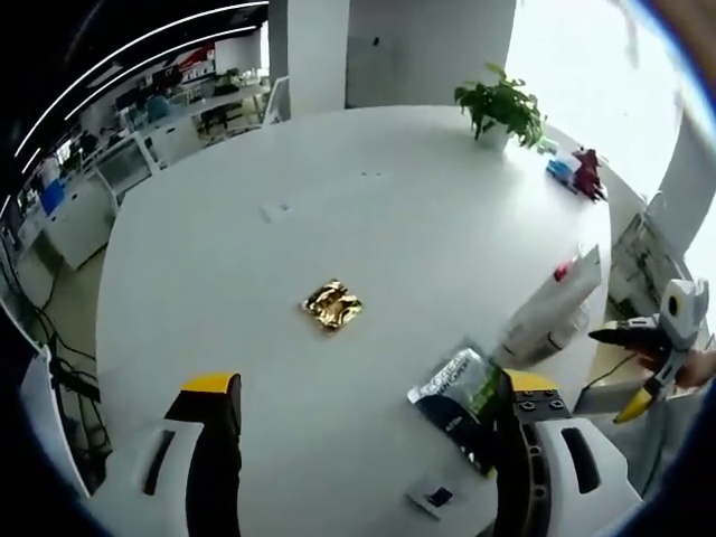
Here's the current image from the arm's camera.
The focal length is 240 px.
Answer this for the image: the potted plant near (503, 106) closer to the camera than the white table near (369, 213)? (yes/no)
no
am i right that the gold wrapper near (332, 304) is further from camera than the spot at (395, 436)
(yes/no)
yes
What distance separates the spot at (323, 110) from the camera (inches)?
Looks like 92.3 in.
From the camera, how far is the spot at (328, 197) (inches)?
It's 17.7 in away.
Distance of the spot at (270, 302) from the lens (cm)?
It's about 30.2 cm away.
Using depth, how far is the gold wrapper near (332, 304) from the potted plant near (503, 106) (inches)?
approx 34.5 in
